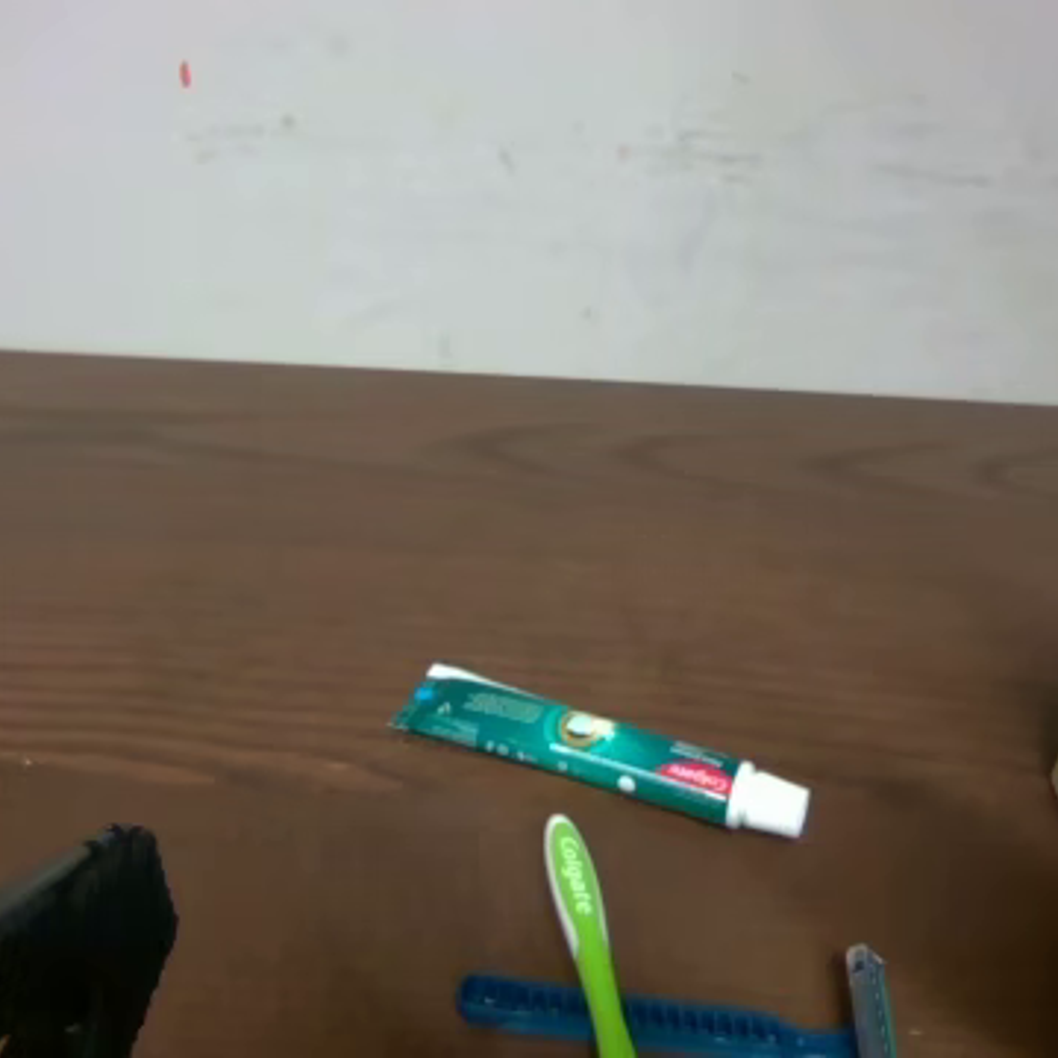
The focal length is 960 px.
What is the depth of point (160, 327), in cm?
59.1
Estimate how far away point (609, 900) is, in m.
0.29
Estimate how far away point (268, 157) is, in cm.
54.0
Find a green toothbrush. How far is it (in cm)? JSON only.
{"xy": [568, 856], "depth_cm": 27.9}
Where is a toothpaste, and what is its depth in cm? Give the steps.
Pixel: (468, 709)
Edges: (416, 695), (804, 811)
Span in the image = √((804 − 416)² + (811 − 695)²) = 405 px
Real span ≈ 14.0 cm
Distance from the camera = focal length × real span / span in the image = 960 × 14.0 / 405 = 33.2 cm
